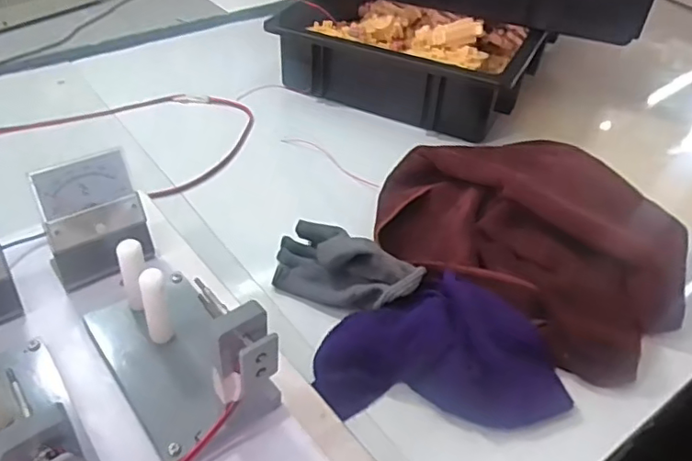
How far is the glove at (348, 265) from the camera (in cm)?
46.3
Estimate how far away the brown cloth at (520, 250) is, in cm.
51.2
